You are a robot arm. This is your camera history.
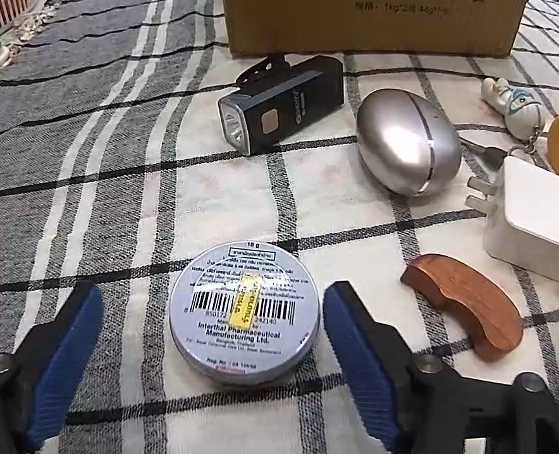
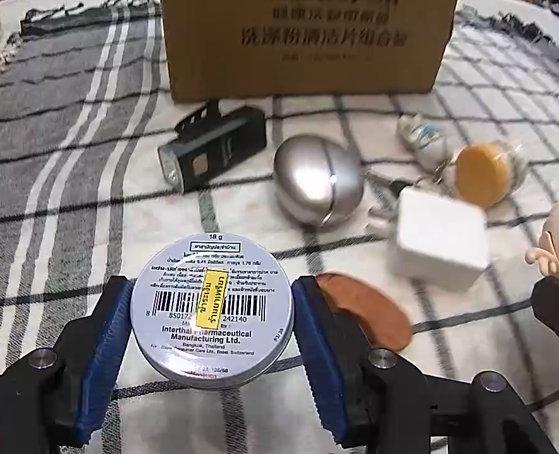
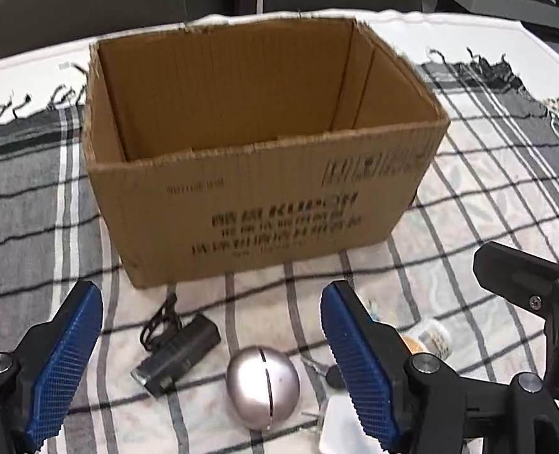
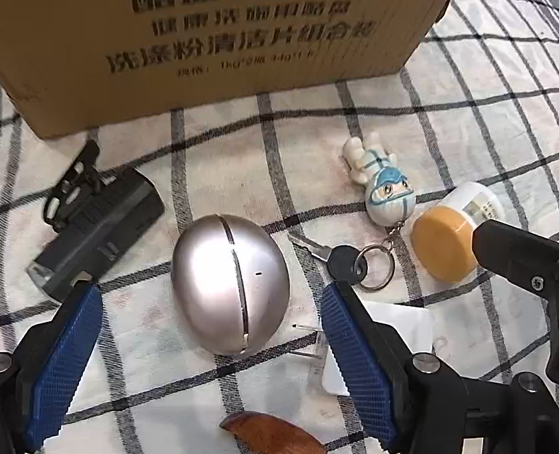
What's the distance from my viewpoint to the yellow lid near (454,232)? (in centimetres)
17.4

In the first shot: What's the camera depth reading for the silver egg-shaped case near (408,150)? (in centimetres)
15.8

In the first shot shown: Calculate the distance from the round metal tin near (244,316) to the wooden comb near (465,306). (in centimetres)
8.1

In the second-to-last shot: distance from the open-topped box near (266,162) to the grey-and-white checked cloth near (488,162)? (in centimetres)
36.6

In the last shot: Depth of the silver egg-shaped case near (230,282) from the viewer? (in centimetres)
15.8

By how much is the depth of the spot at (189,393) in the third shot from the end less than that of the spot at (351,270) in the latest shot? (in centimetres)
4.4

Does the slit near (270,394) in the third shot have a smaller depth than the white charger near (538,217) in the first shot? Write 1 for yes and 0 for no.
0

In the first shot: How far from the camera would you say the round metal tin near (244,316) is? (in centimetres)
12.0

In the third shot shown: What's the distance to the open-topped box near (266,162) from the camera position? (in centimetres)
21.3

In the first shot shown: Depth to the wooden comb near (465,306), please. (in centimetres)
13.1

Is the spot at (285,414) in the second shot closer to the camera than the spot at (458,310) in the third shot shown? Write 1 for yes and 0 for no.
1

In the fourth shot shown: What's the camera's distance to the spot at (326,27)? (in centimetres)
17.0

